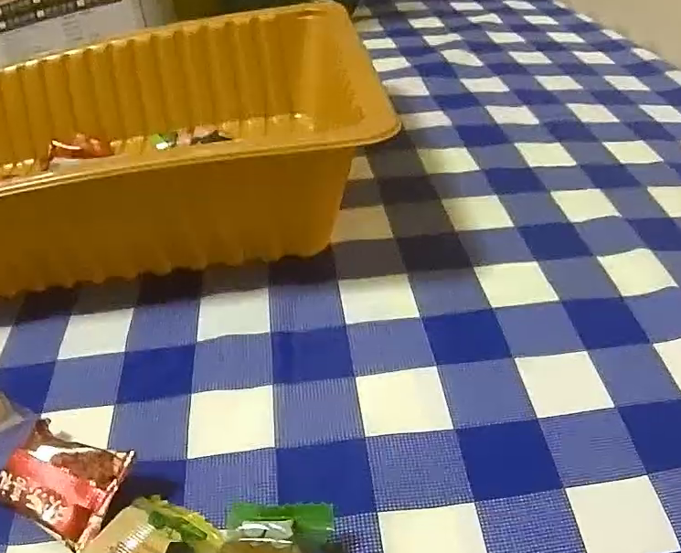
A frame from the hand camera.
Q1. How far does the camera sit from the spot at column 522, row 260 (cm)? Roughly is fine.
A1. 28 centimetres

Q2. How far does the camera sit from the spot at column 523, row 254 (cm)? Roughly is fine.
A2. 28 centimetres

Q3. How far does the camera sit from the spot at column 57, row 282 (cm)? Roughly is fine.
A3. 29 centimetres

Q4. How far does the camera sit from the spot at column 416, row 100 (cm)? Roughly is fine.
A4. 43 centimetres

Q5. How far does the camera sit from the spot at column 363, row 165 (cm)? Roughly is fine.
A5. 36 centimetres

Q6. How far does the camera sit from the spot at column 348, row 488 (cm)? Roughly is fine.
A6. 19 centimetres

